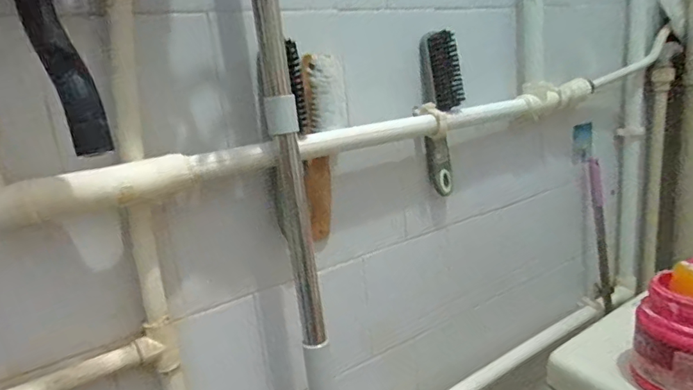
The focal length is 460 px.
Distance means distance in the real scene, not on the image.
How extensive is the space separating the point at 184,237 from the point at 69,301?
0.115m

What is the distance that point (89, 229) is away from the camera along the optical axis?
418 millimetres

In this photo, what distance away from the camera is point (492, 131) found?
2.464 feet

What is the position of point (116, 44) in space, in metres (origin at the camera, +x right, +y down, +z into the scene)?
(-0.199, -0.130, 0.401)

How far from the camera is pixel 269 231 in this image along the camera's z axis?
51.9cm

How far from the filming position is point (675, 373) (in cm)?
43.5

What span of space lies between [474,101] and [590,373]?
462mm

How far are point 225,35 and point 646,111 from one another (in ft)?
2.840

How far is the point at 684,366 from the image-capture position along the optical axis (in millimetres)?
429

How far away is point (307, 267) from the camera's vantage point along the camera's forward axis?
47.8 centimetres

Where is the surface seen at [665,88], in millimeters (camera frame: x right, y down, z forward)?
(628, -210, 910)

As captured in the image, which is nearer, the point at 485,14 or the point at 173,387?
the point at 173,387

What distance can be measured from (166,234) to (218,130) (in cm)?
11.7

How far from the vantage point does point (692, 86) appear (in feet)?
2.969

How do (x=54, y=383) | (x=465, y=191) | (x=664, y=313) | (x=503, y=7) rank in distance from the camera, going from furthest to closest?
(x=465, y=191) → (x=503, y=7) → (x=664, y=313) → (x=54, y=383)

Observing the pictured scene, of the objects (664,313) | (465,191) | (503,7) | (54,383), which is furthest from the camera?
(465,191)

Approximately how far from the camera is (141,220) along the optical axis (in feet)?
1.403

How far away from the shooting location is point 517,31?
695mm

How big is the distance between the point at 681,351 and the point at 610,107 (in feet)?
1.997

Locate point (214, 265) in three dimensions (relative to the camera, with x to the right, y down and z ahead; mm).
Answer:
(-142, 76, 500)

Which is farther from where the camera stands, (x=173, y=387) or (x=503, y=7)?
(x=503, y=7)

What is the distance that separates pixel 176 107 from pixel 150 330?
0.217m

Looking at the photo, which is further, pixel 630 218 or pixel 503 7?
pixel 630 218
